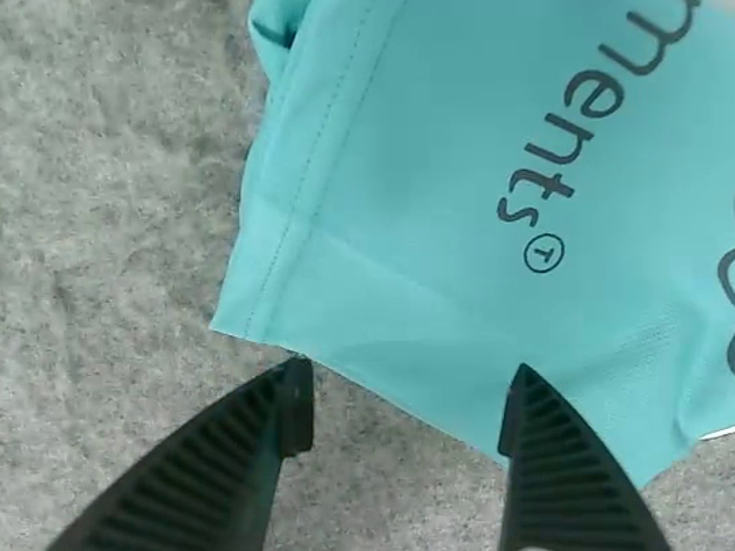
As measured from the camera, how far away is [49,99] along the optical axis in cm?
19.6

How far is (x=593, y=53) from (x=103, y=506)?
0.13m

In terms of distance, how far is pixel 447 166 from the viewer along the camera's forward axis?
153mm

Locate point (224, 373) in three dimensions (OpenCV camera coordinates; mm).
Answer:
(-55, 38, 236)

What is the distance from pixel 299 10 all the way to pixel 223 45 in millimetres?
62

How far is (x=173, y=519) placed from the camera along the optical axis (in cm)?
8.7

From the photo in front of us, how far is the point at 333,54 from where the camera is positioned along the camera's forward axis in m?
0.14

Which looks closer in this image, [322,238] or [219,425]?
[219,425]

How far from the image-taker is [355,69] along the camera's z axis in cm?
13.8

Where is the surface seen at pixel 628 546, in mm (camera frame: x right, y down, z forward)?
(34, 35, 82)

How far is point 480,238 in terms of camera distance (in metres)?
0.17

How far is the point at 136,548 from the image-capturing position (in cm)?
8.1

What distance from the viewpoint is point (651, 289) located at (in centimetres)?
17.4

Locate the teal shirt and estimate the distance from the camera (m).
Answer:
(480, 155), 0.153 m

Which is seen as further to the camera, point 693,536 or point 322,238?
point 693,536

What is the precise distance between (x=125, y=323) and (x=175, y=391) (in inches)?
1.32
